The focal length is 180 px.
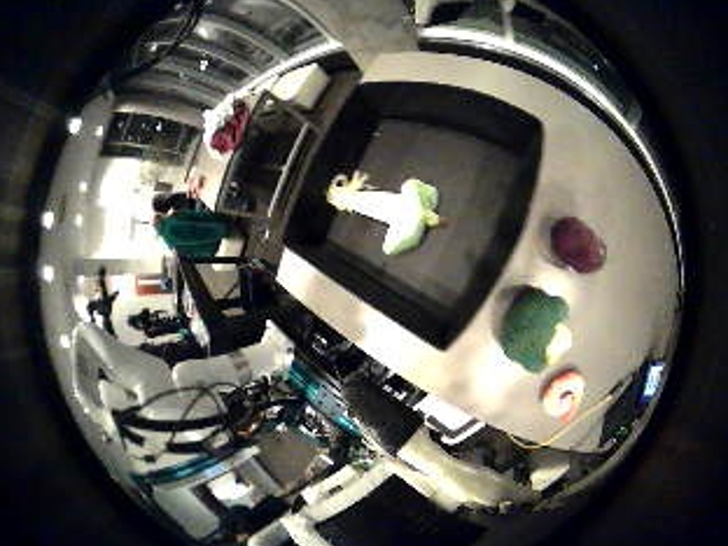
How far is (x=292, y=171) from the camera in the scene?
1434 mm

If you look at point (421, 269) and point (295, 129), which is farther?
point (295, 129)

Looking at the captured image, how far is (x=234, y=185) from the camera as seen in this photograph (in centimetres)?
192.7

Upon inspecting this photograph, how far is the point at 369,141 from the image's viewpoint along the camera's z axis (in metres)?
0.388

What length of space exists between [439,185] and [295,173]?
1.529m

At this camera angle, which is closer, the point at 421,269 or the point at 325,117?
the point at 421,269

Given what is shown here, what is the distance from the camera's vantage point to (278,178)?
4.946ft

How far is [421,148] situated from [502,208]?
0.222m

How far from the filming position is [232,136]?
2.536 feet

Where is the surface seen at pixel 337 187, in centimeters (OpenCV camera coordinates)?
(-6.3, -20.0, 38.4)

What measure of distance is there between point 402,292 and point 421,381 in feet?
0.737

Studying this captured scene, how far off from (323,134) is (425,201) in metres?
0.254

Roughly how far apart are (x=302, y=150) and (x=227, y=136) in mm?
730

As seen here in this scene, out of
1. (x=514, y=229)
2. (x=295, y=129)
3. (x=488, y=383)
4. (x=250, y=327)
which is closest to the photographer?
(x=514, y=229)

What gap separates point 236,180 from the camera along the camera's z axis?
1911 mm

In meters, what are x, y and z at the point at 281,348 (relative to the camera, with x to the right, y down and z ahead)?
(-0.250, 0.231, 0.478)

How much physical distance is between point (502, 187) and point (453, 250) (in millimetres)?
169

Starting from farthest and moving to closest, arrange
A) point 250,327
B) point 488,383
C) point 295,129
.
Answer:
1. point 295,129
2. point 250,327
3. point 488,383

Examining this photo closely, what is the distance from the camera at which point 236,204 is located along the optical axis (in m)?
1.707

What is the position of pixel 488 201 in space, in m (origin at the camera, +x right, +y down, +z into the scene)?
(0.247, -0.140, 0.287)

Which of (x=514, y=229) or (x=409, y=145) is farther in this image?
(x=409, y=145)

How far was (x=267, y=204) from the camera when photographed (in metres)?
1.593

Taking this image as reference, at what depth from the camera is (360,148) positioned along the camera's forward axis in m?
0.382
